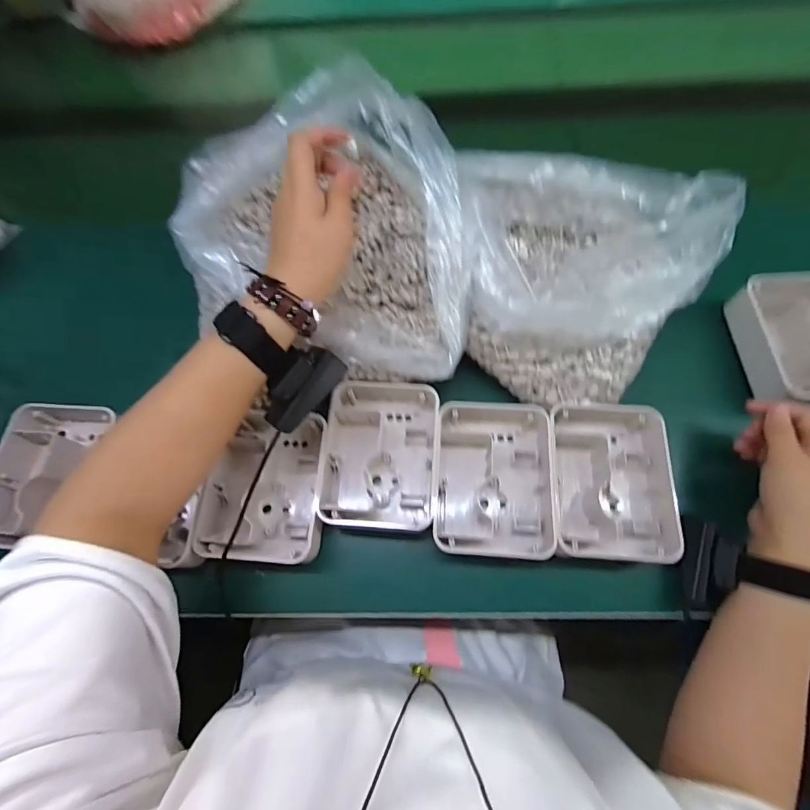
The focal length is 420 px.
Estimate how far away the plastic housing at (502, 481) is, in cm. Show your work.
Opposite edges: (494, 403), (494, 557)
True size ≈ 13.7 cm
Apparent size = 557 - 403 = 154 px
Depth = focal length × true size / apparent size = 420 × 13.7 / 154 = 37.4 cm
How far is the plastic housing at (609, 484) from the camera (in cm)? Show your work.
Opposite edges: (617, 404), (616, 561)
True size ≈ 14.0 cm
Apparent size = √((617 - 616)² + (561 - 404)²) = 157 px
Depth = focal length × true size / apparent size = 420 × 14.0 / 157 = 37.5 cm
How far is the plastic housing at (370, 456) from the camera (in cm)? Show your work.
Opposite edges: (377, 382), (377, 531)
True size ≈ 13.5 cm
Apparent size = 531 - 382 = 149 px
Depth = focal length × true size / apparent size = 420 × 13.5 / 149 = 38.1 cm
